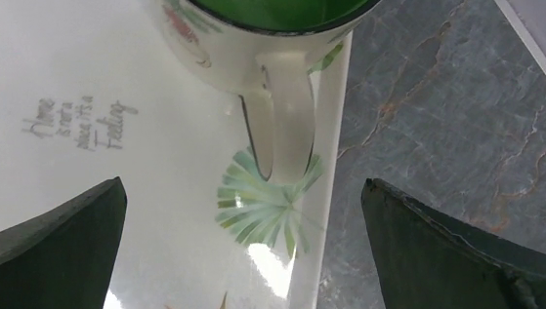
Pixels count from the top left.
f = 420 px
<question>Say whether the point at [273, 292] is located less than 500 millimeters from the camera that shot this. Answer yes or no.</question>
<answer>yes</answer>
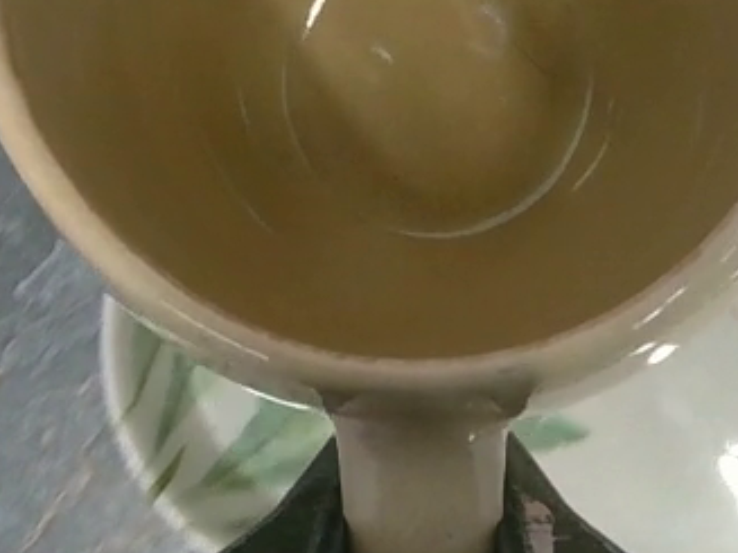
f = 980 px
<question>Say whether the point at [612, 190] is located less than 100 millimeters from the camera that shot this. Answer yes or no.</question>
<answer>no</answer>
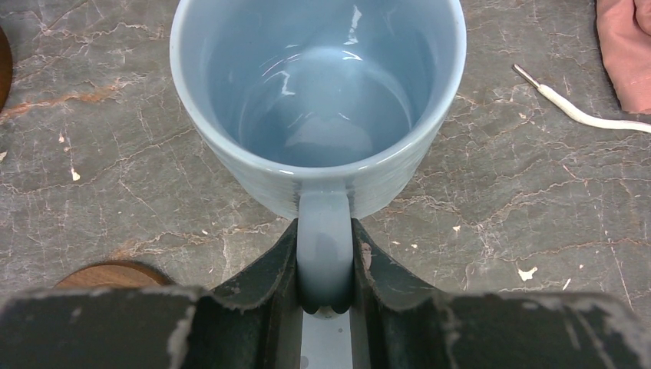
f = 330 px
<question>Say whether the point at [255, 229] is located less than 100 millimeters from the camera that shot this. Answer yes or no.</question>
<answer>no</answer>
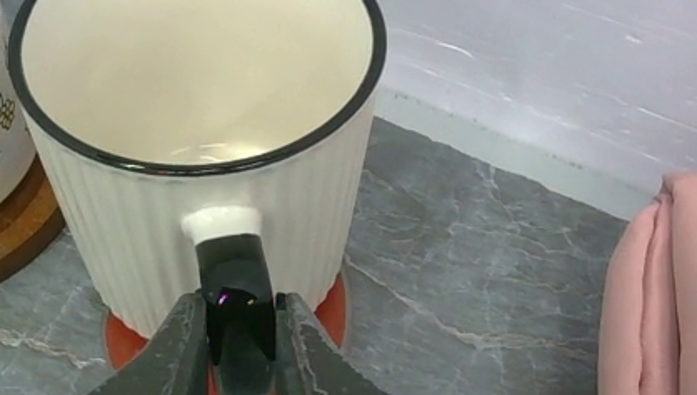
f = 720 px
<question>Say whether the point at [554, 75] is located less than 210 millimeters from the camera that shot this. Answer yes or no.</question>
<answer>no</answer>
